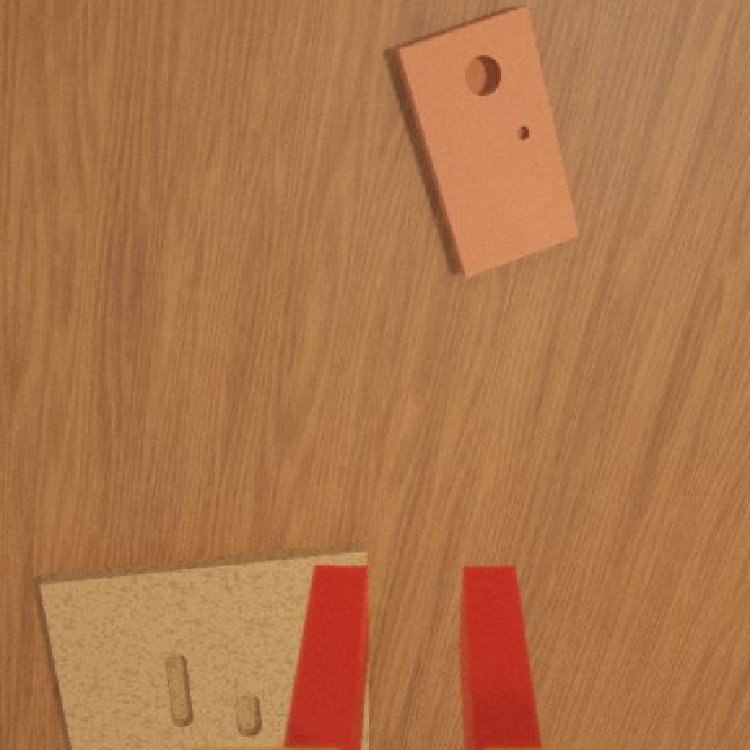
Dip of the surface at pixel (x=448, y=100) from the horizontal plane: 0°
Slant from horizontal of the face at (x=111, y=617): 0°
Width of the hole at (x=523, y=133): 0.5 cm
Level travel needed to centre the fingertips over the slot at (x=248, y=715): 22.8 cm
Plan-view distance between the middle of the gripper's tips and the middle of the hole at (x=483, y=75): 10.9 cm
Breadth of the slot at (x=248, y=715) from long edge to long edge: 1.3 cm
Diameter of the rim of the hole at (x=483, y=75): 1.5 cm
